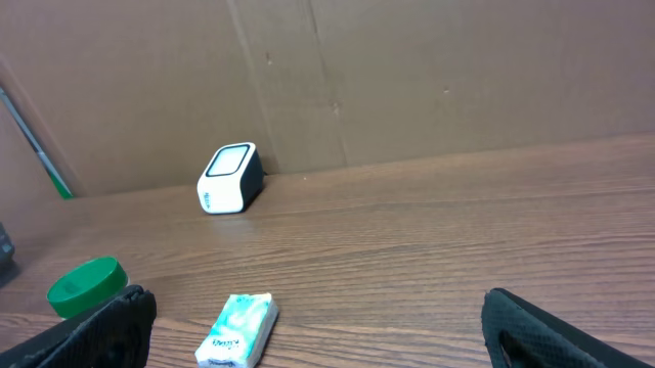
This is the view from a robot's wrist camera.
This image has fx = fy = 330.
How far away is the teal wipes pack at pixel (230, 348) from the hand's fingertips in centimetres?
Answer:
Approximately 23.6 centimeters.
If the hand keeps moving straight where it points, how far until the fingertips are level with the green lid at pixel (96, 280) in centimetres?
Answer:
About 18.7 centimeters.
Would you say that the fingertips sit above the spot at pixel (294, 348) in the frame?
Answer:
Yes.
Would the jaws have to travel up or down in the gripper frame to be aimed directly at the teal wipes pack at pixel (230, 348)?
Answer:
The gripper should go down.
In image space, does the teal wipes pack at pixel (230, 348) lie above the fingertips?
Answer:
No.
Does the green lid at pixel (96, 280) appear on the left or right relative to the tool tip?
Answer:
The green lid at pixel (96, 280)? left.
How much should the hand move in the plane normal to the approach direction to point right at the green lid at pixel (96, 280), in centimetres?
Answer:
Move the gripper 23.1 centimeters to the left and 15.6 centimeters down.
